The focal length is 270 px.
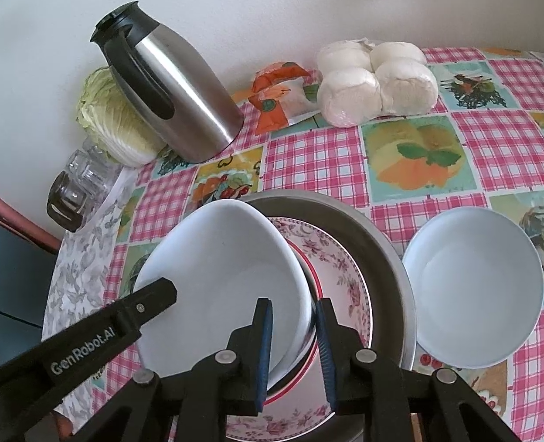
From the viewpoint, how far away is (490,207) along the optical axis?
195 millimetres

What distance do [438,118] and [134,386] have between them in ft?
1.186

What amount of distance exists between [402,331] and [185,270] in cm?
14.4

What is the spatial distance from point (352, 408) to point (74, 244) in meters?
0.685

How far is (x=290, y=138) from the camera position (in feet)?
1.127

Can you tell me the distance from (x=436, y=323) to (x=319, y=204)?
131mm

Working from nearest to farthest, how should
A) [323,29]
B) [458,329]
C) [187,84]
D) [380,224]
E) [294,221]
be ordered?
[458,329] < [294,221] < [380,224] < [187,84] < [323,29]

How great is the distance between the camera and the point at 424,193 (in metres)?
0.234

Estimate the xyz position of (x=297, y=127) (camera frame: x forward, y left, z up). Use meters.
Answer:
(0.352, -0.034, 0.129)

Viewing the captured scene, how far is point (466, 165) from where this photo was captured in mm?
223

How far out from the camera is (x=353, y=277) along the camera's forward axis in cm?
17.7

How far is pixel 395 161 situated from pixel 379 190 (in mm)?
40

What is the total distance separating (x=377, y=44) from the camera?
282 millimetres

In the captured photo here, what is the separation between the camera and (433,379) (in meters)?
0.058

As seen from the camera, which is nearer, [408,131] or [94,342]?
[94,342]

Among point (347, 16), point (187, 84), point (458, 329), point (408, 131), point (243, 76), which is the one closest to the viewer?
point (458, 329)

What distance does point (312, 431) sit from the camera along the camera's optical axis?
5.12 inches

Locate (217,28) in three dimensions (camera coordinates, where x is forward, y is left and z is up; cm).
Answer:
(38.8, 10.4, 34.9)

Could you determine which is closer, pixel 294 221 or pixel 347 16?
pixel 294 221

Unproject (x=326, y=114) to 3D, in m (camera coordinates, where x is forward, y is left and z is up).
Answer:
(0.297, -0.063, 0.128)

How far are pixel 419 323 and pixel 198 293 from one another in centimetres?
15.0

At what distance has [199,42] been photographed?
0.412 meters

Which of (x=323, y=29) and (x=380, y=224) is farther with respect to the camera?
(x=323, y=29)
